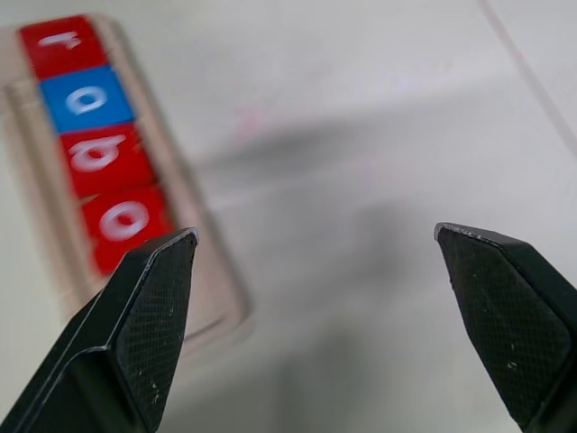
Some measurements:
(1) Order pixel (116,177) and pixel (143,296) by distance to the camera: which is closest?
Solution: Pixel (143,296).
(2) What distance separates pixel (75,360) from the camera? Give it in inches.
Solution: ~2.2 in.
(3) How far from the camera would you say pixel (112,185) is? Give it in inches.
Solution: ~5.6 in.
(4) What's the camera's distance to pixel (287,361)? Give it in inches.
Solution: ~5.7 in.
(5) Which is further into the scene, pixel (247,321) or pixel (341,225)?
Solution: Pixel (341,225).
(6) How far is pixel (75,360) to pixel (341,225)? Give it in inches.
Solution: ~5.1 in.
